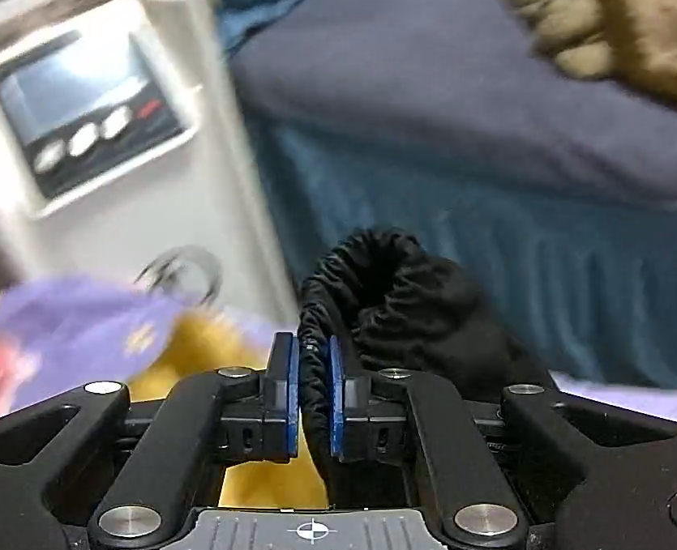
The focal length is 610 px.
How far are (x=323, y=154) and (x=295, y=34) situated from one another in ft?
1.00

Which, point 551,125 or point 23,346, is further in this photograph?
point 551,125

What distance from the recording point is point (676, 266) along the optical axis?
847mm

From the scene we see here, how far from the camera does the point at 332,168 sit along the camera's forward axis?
3.915 ft

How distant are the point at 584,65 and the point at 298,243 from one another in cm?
75.4

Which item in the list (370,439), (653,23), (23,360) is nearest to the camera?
(370,439)

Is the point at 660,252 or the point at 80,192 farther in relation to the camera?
the point at 660,252

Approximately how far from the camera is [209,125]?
775mm

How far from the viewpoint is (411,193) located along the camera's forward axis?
1.11 meters

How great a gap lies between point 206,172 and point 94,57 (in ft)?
0.71

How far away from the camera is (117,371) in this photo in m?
0.63

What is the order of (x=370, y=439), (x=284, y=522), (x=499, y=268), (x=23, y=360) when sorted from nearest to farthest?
1. (x=284, y=522)
2. (x=370, y=439)
3. (x=23, y=360)
4. (x=499, y=268)

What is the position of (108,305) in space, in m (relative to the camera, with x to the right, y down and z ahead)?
(-0.270, 0.041, 0.684)

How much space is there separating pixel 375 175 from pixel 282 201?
283 mm

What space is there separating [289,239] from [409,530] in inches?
53.48

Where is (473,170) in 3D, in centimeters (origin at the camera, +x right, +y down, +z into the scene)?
(22.7, -17.1, 99.3)

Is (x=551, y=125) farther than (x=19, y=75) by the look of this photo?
Yes

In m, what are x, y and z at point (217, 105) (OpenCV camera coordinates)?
(-0.157, -0.219, 0.762)

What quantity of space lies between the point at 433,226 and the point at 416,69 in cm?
29.4

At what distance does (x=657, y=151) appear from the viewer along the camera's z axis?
0.78 metres

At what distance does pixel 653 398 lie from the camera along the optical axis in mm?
526

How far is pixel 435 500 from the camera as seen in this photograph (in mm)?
70

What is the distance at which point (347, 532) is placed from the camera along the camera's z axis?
0.07 m
